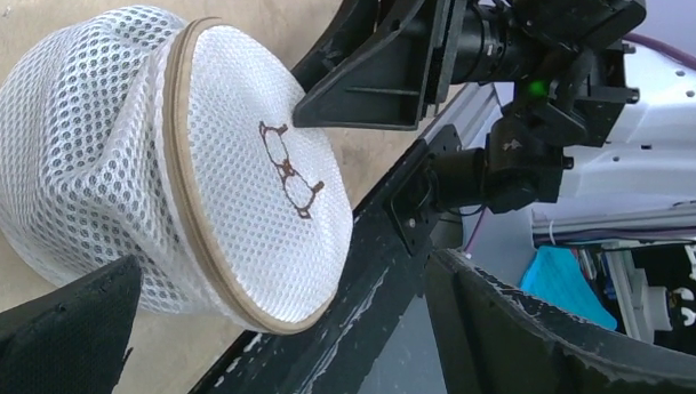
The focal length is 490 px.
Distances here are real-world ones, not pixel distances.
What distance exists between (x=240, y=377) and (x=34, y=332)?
25.9 centimetres

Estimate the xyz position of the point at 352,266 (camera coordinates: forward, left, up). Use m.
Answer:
(0.440, -0.003, -0.061)

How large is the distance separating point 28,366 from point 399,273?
1.399ft

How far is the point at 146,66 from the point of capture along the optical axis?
0.196 meters

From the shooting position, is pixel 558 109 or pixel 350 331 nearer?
pixel 558 109

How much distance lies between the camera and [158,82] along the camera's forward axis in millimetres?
190

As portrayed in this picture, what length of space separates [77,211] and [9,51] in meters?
0.118

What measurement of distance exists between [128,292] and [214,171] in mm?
75

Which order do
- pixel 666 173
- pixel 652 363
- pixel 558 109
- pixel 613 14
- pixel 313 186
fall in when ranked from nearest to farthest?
1. pixel 652 363
2. pixel 313 186
3. pixel 613 14
4. pixel 558 109
5. pixel 666 173

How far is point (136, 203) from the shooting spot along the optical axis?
0.178m

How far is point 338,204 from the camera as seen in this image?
297mm

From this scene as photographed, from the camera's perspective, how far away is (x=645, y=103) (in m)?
0.364

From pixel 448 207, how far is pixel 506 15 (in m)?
0.257

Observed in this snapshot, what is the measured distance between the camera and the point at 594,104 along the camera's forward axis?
363 mm

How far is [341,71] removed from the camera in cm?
28.0

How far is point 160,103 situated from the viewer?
0.609ft

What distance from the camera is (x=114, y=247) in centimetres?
19.3

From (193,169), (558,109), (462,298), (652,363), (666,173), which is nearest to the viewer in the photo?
(652,363)

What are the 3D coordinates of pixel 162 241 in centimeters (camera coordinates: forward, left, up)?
(18.7, 7.2, -1.7)

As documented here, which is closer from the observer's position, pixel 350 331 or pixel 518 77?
pixel 518 77

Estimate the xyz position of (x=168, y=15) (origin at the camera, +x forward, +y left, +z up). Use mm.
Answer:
(231, 88, 89)

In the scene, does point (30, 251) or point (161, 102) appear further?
point (30, 251)

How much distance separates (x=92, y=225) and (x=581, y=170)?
406 millimetres
